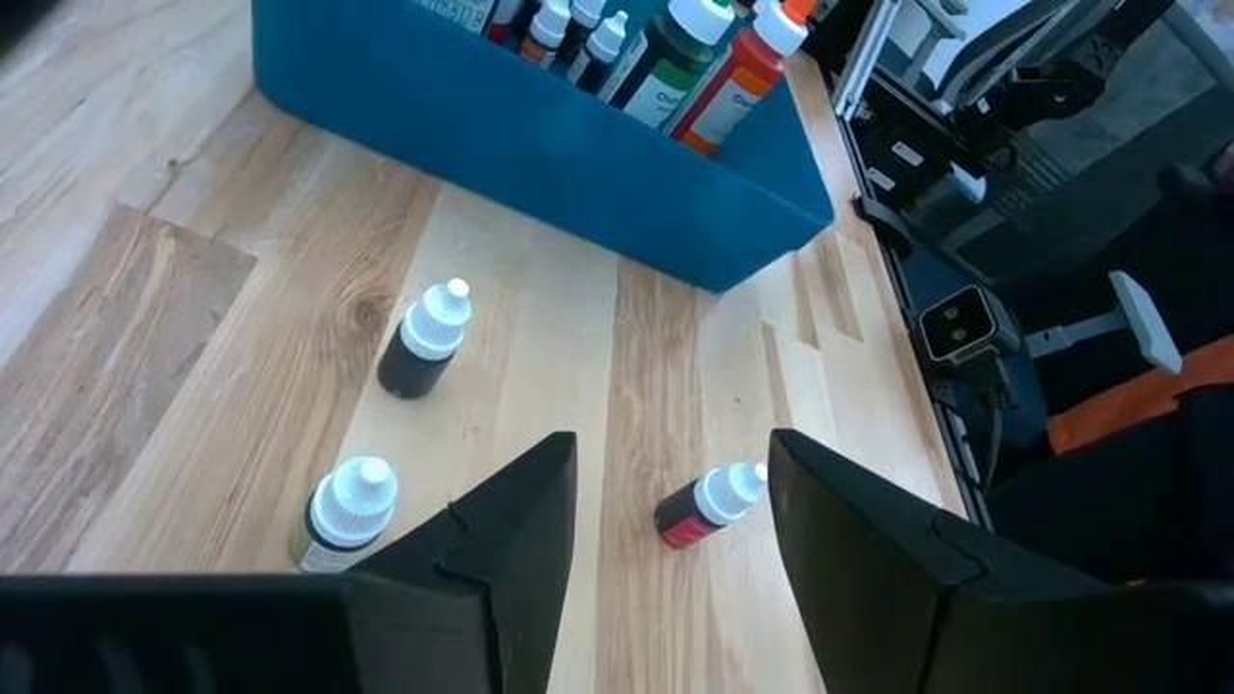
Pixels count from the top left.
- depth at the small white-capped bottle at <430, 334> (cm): 18.3
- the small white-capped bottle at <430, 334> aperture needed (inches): 0.7
